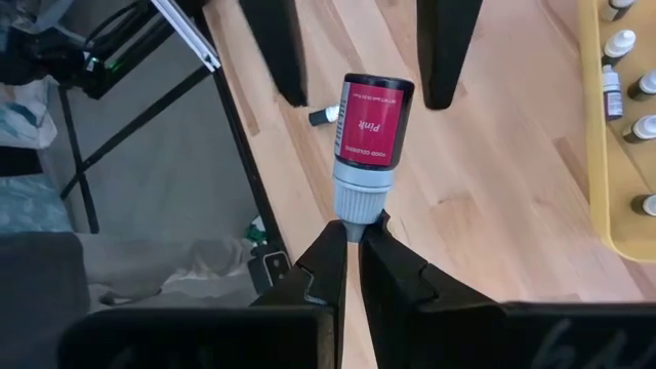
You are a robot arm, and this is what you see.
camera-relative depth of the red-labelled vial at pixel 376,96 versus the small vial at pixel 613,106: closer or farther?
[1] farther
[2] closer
[2]
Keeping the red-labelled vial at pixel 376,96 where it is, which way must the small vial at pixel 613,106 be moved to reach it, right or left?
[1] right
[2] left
[2]
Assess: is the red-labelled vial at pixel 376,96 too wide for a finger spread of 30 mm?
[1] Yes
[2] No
[2]
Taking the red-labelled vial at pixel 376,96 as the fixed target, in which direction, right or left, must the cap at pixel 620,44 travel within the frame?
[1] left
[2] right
[1]
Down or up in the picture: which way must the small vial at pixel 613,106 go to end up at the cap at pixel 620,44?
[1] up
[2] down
[1]
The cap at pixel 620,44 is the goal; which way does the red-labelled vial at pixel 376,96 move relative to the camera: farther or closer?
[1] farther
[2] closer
[1]
